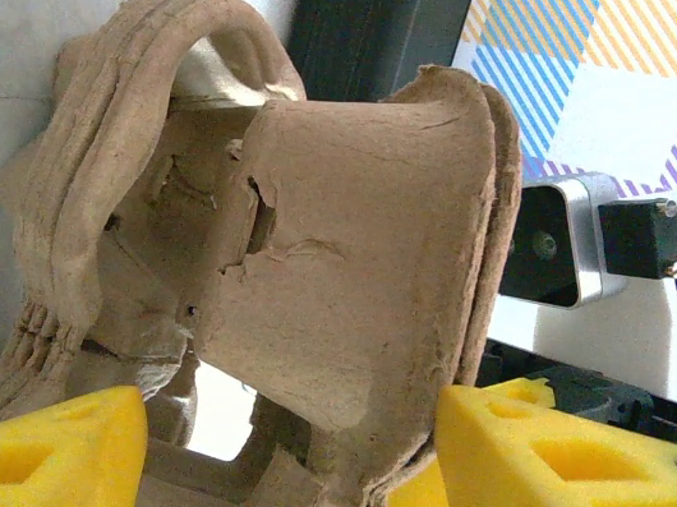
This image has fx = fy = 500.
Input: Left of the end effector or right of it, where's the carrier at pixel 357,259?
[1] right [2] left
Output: 1
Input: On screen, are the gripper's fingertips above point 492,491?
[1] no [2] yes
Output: 2
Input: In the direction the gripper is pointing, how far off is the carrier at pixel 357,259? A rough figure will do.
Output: 22 mm
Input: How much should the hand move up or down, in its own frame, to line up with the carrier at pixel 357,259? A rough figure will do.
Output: 20 mm up
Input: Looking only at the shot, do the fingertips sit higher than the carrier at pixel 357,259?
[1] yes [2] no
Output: 2
